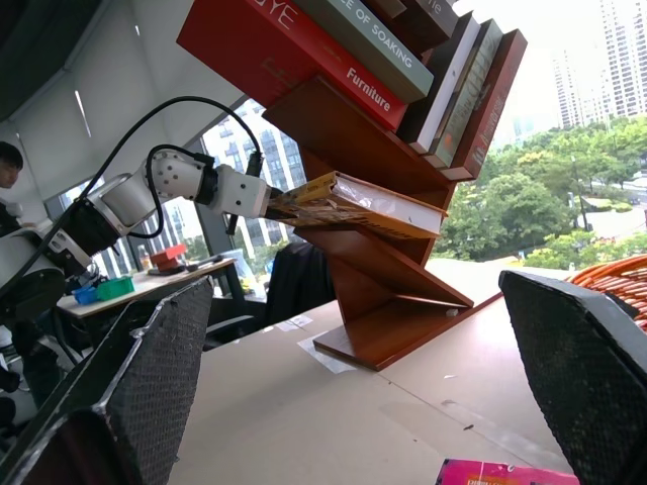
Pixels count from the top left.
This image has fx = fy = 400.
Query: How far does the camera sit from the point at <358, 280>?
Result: 0.637 m
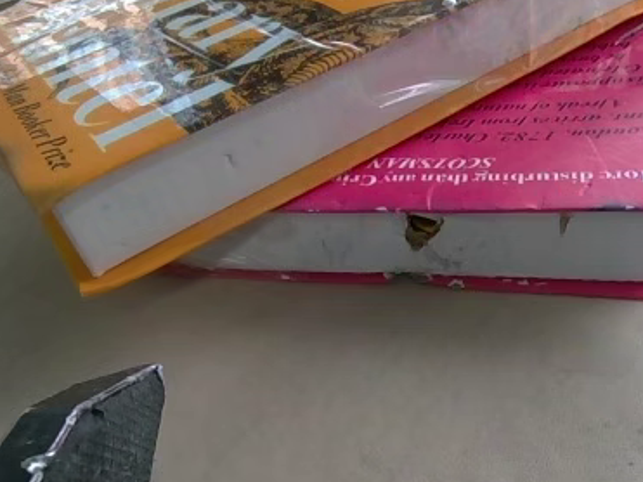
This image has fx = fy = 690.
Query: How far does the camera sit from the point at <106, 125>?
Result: 0.174 m
